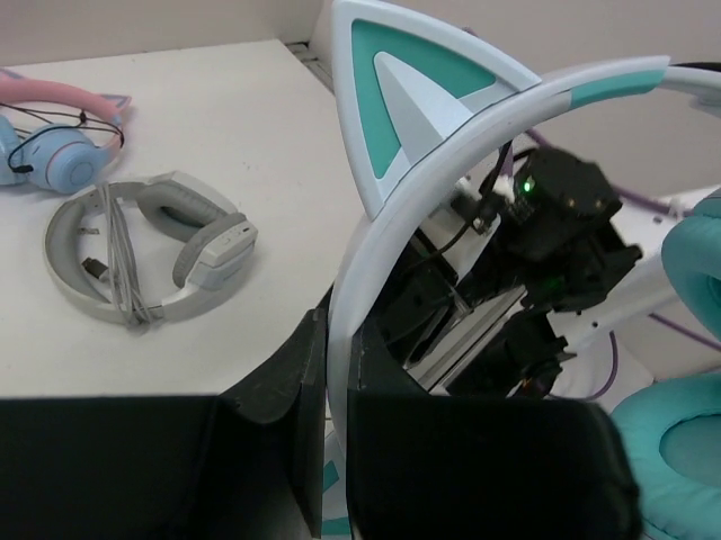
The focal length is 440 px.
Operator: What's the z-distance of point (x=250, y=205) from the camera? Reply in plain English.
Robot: Roughly 66.8 centimeters from the viewpoint.
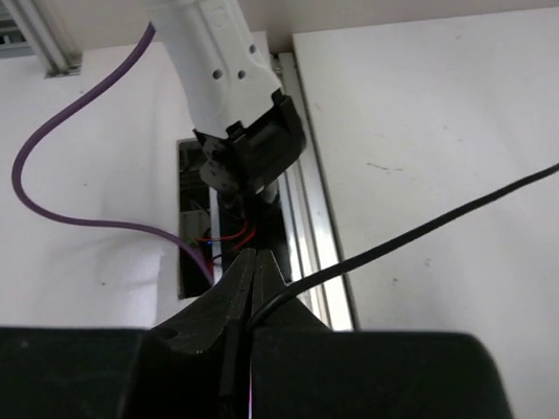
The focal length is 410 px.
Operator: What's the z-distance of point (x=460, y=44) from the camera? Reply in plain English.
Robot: Roughly 59.0 centimeters from the viewpoint.
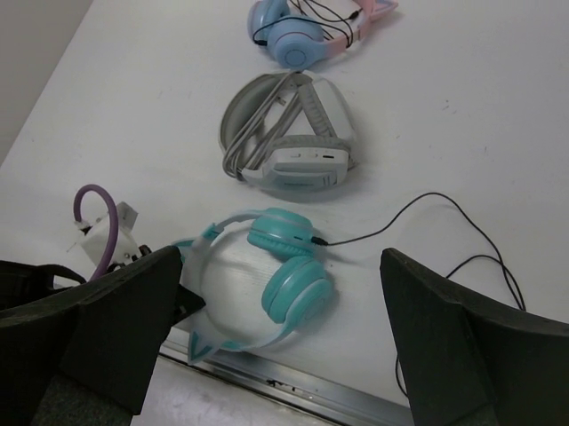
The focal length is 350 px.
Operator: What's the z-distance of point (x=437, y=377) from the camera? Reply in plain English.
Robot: Roughly 9.0 centimeters from the viewpoint.
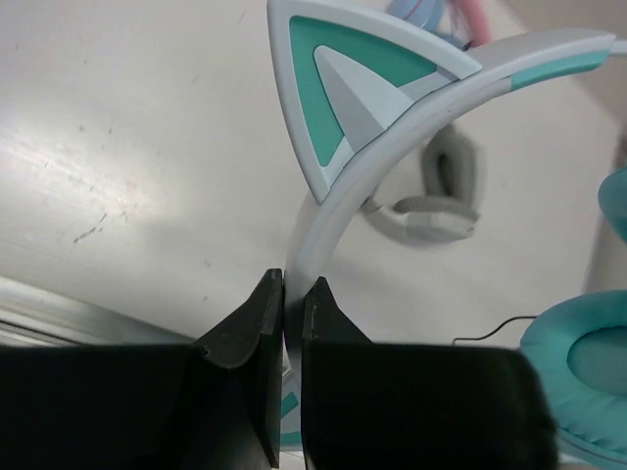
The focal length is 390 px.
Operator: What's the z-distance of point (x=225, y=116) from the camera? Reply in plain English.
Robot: Roughly 45.3 centimeters from the viewpoint.
